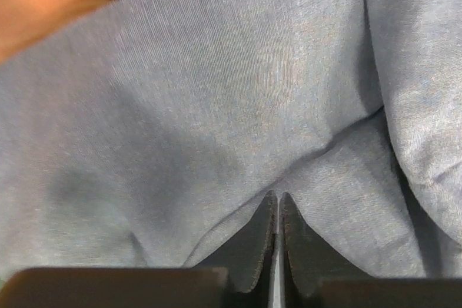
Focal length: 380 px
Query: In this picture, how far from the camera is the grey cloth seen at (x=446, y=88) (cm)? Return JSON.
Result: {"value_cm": 16.2}
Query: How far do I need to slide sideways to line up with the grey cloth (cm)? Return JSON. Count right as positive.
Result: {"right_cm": 7.1}
